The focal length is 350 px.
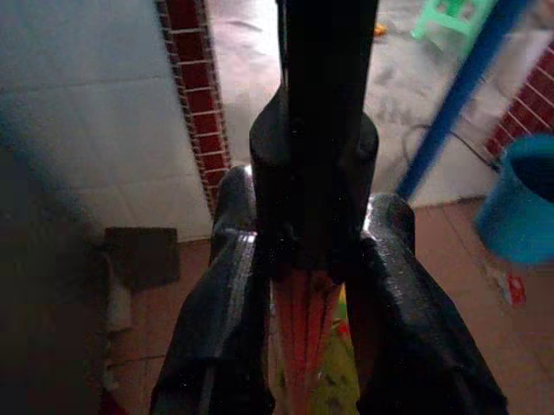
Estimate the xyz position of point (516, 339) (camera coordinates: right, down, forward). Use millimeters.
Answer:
(541, 305, 807)

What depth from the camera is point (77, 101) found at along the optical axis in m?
0.57

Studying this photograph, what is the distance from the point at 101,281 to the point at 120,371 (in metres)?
0.20

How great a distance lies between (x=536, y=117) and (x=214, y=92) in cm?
89.7

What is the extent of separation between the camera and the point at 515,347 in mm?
795

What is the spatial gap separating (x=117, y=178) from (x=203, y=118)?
0.24m

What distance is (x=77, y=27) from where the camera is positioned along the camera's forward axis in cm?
49.0

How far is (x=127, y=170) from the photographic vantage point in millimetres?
709

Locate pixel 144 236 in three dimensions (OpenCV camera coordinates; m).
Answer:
(-0.332, 0.072, 0.857)

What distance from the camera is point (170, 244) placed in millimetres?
881

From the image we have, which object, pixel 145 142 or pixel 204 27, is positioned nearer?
pixel 204 27

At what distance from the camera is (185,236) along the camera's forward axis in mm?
916

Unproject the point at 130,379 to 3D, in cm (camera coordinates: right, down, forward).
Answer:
(-32.3, 37.2, 75.6)

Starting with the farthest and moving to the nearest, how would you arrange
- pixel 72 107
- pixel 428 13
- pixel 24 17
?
pixel 428 13 > pixel 72 107 > pixel 24 17

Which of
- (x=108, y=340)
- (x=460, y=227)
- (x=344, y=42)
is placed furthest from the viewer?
(x=460, y=227)

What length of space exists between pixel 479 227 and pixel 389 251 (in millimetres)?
1038

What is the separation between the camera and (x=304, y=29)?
0.06 m

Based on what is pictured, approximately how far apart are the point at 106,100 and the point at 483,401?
0.65 meters

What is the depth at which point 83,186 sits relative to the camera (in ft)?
2.37

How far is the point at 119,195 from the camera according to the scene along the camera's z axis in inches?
30.12

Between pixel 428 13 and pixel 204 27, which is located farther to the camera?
pixel 428 13

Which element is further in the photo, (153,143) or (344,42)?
(153,143)

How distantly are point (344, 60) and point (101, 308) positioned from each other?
836 mm
